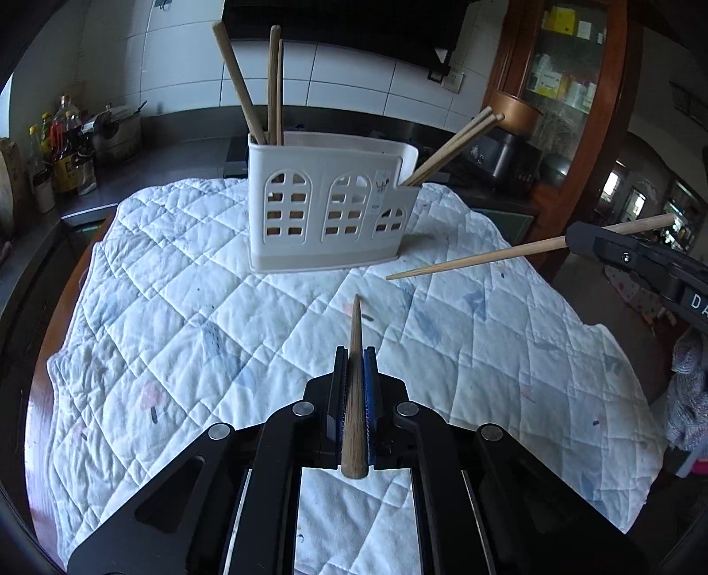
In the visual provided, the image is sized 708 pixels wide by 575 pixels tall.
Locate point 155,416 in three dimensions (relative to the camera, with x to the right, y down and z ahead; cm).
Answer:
(-15.4, 10.0, 14.9)

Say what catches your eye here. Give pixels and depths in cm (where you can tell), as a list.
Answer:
- darker chopstick [356,376]
- white holder [328,208]: 26.2 cm
- quilted cloth [186,310]: 23.0 cm

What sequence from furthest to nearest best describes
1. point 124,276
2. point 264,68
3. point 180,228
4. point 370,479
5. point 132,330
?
point 264,68 > point 180,228 > point 124,276 > point 132,330 > point 370,479

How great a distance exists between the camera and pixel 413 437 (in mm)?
69

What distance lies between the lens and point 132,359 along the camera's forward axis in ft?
0.577

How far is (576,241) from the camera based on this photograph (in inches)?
4.48

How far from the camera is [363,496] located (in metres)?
0.146

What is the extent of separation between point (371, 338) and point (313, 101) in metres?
0.968

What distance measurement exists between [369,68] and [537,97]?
76.5 centimetres

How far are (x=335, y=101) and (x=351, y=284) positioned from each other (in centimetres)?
91.1

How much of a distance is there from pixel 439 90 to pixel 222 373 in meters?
1.289

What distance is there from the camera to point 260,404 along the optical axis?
7.24 inches

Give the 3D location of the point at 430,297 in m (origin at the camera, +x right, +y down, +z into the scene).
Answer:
(0.087, 0.014, 0.316)

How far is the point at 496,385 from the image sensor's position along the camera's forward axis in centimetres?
23.5

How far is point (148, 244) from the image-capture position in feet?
0.935

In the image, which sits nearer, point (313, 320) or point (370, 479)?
point (370, 479)

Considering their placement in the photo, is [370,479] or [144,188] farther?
[144,188]

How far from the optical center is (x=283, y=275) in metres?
0.293
